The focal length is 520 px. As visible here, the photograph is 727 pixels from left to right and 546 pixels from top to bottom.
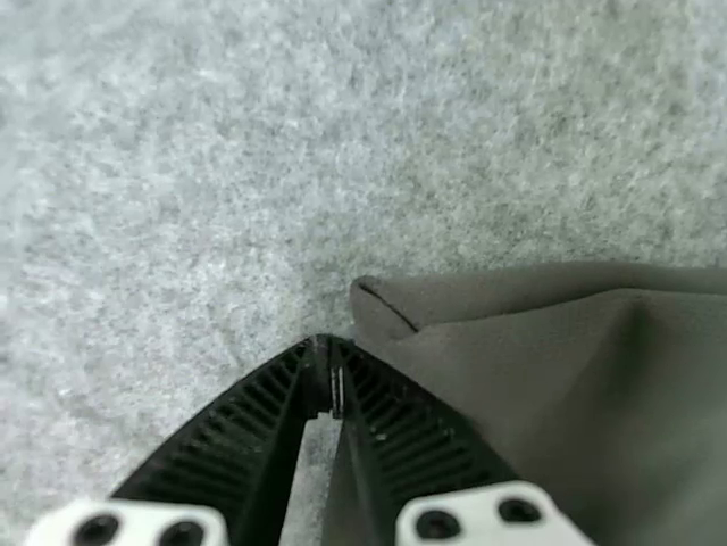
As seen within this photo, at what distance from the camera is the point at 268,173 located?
105 millimetres

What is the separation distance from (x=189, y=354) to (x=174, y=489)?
0.037 meters

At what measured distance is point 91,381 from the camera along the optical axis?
0.114 m

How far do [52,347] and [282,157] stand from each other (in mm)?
64

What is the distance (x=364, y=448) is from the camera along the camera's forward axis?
89 millimetres

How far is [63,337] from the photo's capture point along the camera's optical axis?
11.1cm

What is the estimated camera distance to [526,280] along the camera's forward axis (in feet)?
0.374

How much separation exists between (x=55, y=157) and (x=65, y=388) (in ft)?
0.164

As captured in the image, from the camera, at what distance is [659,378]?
0.120 metres

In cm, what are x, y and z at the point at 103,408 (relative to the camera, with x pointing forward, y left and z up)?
(11.6, 5.5, -3.2)

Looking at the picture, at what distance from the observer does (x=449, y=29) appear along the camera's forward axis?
0.331 ft

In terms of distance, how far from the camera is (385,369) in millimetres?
108

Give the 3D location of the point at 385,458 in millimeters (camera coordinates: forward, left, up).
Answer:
(87, -6, -32)

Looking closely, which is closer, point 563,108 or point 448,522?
point 448,522

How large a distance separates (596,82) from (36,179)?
114mm

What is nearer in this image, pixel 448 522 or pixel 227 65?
pixel 448 522

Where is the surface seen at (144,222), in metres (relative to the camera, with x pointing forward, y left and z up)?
(0.106, 0.042, 0.009)

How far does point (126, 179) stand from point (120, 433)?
5.8 centimetres

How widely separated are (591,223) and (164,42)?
96mm

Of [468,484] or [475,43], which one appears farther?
[475,43]

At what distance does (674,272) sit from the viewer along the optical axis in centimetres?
11.5
